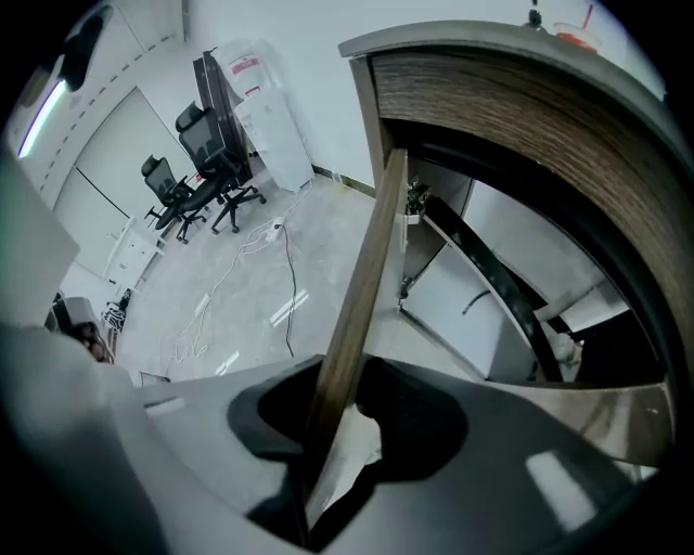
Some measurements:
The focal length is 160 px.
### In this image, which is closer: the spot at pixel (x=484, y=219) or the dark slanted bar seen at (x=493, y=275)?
the dark slanted bar seen at (x=493, y=275)

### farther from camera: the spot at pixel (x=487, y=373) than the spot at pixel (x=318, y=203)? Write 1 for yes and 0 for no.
0

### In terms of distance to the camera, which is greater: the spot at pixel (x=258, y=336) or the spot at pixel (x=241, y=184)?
the spot at pixel (x=241, y=184)

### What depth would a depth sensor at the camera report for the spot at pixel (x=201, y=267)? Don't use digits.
one thousand one hundred thirty-three millimetres

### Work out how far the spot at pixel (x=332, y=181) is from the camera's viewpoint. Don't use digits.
one thousand two hundred thirteen millimetres

